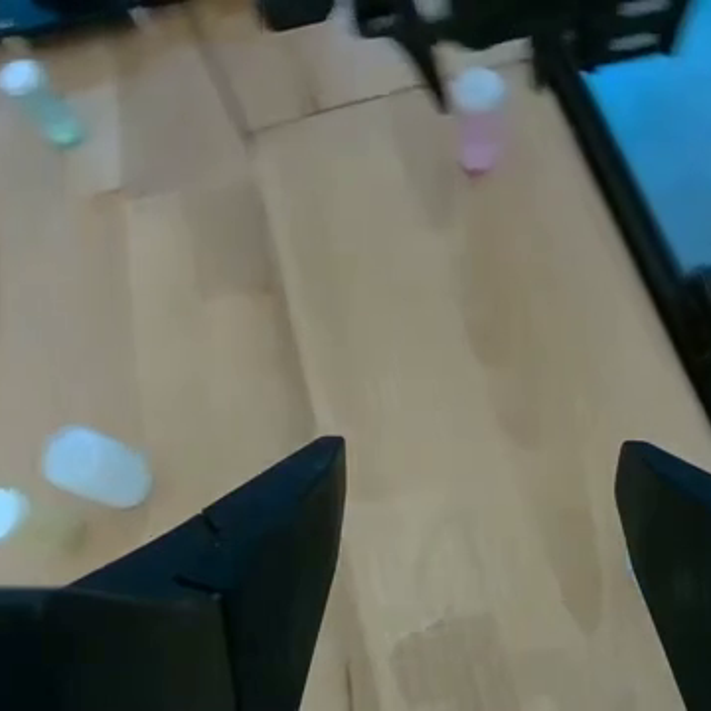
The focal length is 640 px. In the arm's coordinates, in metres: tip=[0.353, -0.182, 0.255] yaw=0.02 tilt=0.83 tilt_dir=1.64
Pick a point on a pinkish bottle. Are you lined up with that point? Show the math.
Pinkish bottle: pixel (480, 89)
Spot straight below the gripper: (472, 614)
Error right in the image ≈ 0.012 m
Error up in the image ≈ 0.261 m
Image right, in the arm's axes = (cos(yaw), sin(yaw)) = (cos(0.02), sin(0.02)) = (1.000, 0.020)
Image up, in the arm's axes = (-sin(yaw), cos(yaw)) = (-0.020, 1.000)
Move = error right × image right + error up × image up = 0.012 × (1.000, 0.020) + 0.261 × (-0.020, 1.000) = (0.007, 0.261) m
New position = tip + move = (0.353, -0.182) + (0.007, 0.261) = (0.360, 0.079) m
Distance to move = √(0.007² + 0.261²) = 0.261 m
Lined up (within 0.02 m)? 0.261 ≥ 0.02, so no
